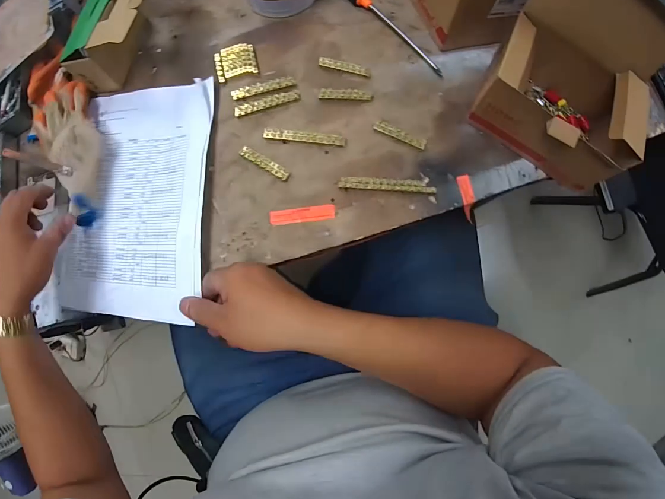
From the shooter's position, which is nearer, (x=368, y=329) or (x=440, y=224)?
(x=368, y=329)

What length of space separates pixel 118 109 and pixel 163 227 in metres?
0.188

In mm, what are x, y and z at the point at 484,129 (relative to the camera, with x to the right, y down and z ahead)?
(189, -143, 406)

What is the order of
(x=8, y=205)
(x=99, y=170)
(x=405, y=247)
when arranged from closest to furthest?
(x=8, y=205), (x=99, y=170), (x=405, y=247)

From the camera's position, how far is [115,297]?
0.373 meters

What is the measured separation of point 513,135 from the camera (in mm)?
373

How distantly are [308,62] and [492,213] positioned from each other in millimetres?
755

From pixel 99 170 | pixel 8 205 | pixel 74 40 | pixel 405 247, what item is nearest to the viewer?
pixel 8 205

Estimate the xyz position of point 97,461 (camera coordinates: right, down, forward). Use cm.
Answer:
(-24.2, 23.5, 28.2)

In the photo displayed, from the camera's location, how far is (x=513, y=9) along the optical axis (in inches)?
13.23

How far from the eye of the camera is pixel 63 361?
98.4 cm

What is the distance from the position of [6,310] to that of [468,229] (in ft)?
2.078

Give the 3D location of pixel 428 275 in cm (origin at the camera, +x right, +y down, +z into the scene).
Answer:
(14.1, 4.0, 52.9)

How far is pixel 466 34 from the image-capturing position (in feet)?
1.228

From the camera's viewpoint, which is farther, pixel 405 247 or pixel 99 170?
pixel 405 247

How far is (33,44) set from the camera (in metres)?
0.349

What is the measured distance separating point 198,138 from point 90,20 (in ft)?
0.710

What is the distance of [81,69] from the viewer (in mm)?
363

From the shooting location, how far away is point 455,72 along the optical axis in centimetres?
41.3

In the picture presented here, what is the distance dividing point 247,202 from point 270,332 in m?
0.157

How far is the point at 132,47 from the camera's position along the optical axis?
42.2cm

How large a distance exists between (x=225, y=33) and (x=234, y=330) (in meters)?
0.388
